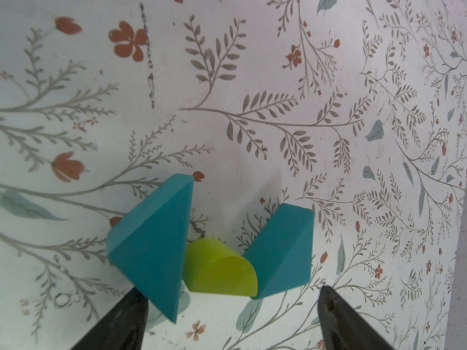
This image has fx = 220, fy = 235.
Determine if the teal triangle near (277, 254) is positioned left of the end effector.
No.

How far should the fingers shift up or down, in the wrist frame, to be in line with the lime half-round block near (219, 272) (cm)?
Up by 0.9 cm.

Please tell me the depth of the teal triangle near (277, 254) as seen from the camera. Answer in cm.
12.0 cm.

